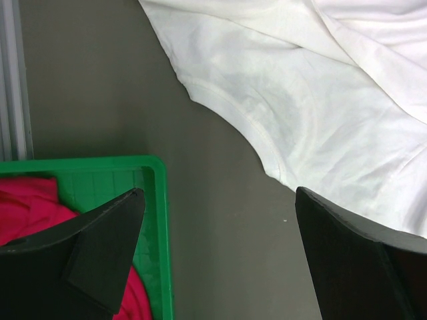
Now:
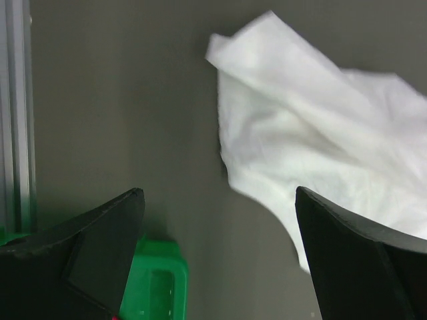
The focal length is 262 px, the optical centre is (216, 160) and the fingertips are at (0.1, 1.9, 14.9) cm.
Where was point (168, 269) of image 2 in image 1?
[148, 164]
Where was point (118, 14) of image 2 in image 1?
out of view
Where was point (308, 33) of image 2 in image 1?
out of view
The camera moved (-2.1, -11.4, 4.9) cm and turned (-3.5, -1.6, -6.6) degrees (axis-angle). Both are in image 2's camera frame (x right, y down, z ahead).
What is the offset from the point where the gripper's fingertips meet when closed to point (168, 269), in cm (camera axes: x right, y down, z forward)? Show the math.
In image 1: (148, 164)
Lens distortion: small
Without the rotation = (148, 164) rotated by (3.5, 1.6, 6.6) degrees = (157, 141)
Disparity in y = 141 - 269 = -128 px
Pixels from centre = 141 - 160 = -19 px
Depth = (focal length × move down - pixels from centre × move ahead) / disparity = (262 × (-11.4) - (-19) × 4.9) / (-128) = (-2986.8 - (-93.1)) / (-128) = -2893.7 / (-128) = 22.6 cm
Right of the camera = (x - centre x) × depth / focal length = (168 - 216) × 22.6 / 262 = -4.1 cm
Down from the camera = (y - centre y) × depth / focal length = (269 - 160) × 22.6 / 262 = 9.4 cm
From the fingertips = (right, down, depth) - fingertips = (-4.1, 9.4, 22.6) - (0.1, 1.9, 14.9) = (-4.2, 7.5, 7.7) cm
Would the fingertips close on that exact spot? no
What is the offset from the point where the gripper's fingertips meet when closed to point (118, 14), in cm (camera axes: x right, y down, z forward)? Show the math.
In image 1: out of view, so can't triangulate
Depth ≈ 24.8 cm
Right of the camera ≈ -9.5 cm
Down from the camera ≈ -14.1 cm
From the fingertips = (right, down, depth) - fingertips = (-9.5, -14.1, 24.8) - (0.1, 1.9, 14.9) = (-9.6, -16.0, 9.9) cm
Would the fingertips close on that exact spot? no
